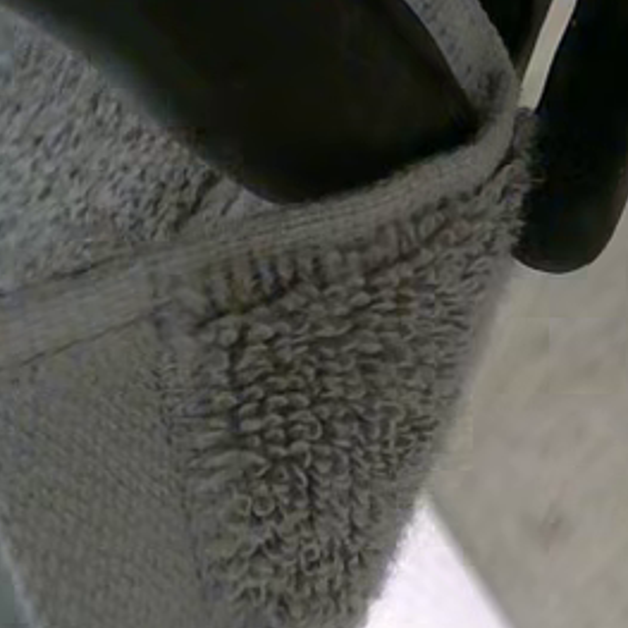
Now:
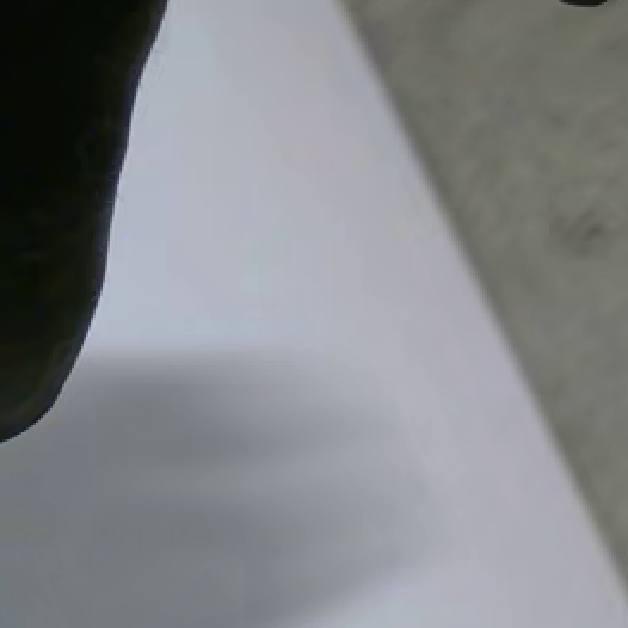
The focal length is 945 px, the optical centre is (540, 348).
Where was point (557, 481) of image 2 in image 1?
out of view
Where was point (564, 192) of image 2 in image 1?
[529, 495]
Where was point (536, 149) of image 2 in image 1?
[503, 464]
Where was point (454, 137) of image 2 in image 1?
[440, 460]
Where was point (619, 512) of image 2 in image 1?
out of view
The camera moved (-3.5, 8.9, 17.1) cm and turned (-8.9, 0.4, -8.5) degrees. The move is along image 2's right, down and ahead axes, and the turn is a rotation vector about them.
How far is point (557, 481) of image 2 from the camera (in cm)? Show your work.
Same point in image 1: out of view, so can't triangulate
Depth by eye ≈ 52.5 cm
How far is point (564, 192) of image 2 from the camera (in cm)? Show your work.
Same point in image 1: (529, 495)
Lens distortion: small
With the camera's turn undone = (529, 495) rotated by (8.9, -0.4, 8.5) degrees = (512, 344)
Disparity in y = 344 − 192 = 152 px
Pixels from centre = 344 − 348 = -4 px
Depth = (focal length × move down − pixels from centre × move ahead) ÷ disparity = (945 × 8.9 − (-4) × 17.1) ÷ 152 = (8410.5 − (-68.4)) ÷ 152 = 8478.9 ÷ 152 = 55.8 cm
